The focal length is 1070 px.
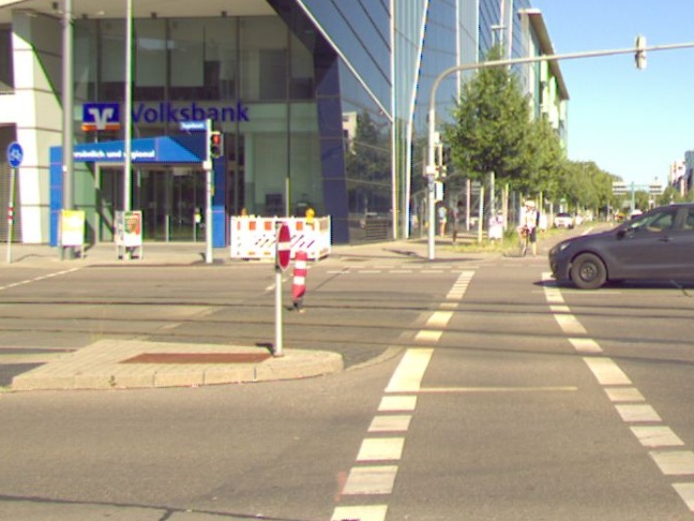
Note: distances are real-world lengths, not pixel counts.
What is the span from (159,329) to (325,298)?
5157 mm

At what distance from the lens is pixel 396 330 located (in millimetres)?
12687

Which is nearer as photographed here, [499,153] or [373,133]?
[499,153]

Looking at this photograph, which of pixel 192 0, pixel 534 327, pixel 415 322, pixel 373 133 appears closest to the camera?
pixel 534 327

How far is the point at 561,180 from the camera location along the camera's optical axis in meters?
76.1

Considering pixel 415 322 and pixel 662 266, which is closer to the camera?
pixel 415 322

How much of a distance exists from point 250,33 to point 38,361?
1222 inches

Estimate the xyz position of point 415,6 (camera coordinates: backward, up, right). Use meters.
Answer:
(-49.51, 11.52, 3.20)

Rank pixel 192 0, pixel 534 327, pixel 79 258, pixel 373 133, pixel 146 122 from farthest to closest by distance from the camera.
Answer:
pixel 373 133, pixel 146 122, pixel 192 0, pixel 79 258, pixel 534 327

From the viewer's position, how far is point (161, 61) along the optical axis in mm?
41118

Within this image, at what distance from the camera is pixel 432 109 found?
29.0m

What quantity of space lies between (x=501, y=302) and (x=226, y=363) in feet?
25.7

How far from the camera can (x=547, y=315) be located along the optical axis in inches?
570

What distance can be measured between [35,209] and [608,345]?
33.0 m

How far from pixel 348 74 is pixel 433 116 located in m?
9.30

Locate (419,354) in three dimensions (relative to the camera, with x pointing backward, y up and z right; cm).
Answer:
(-1033, -87, 71)

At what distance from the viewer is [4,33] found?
42848 mm

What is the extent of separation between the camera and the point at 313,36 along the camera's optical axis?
112 feet

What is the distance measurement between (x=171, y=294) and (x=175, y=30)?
22.8 meters

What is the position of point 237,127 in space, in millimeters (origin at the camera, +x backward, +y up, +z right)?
(-40747, 4860, -3970)

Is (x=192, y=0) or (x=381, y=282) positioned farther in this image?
(x=192, y=0)

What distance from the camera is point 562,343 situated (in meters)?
11.0

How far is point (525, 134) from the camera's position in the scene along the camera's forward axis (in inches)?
1483
